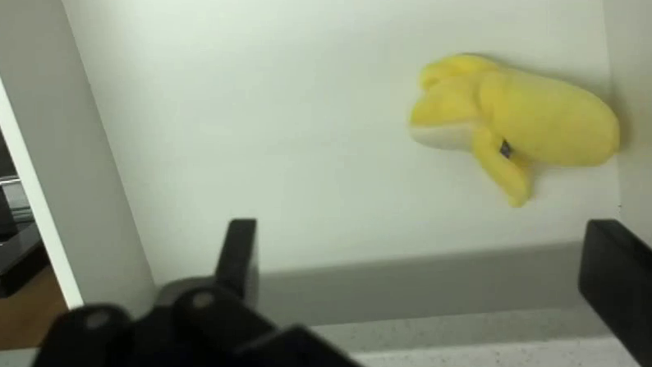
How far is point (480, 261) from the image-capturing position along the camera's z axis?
1.502 feet

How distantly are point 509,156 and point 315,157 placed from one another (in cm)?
13.8

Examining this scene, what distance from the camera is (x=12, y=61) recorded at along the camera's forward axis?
1.238 feet

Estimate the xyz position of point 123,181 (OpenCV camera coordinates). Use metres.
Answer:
(-0.166, -0.002, 0.487)

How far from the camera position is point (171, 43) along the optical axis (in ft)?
1.43

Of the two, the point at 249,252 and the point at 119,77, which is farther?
the point at 119,77

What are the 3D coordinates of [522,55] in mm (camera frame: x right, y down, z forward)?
(129, -84, 399)

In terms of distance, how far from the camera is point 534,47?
39.6 centimetres

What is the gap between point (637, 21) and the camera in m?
0.33

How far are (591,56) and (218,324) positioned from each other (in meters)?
0.36

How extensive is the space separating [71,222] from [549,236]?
1.113 feet

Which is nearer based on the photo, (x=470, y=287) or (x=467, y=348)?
(x=467, y=348)

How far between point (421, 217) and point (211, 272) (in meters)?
0.18

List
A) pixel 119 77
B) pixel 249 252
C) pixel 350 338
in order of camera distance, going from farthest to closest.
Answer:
pixel 119 77 > pixel 350 338 > pixel 249 252

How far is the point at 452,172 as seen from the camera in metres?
0.44

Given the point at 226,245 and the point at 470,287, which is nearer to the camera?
the point at 226,245

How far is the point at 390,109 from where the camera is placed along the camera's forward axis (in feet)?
1.40

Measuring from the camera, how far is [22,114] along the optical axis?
0.38m

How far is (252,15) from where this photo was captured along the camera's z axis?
419 mm

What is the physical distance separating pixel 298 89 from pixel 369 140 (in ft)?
0.21

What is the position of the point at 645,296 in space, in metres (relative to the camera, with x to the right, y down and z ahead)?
(0.069, 0.024, 0.134)

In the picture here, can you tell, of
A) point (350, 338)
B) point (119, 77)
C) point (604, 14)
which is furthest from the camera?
point (119, 77)

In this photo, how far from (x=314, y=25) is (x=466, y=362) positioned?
9.45 inches
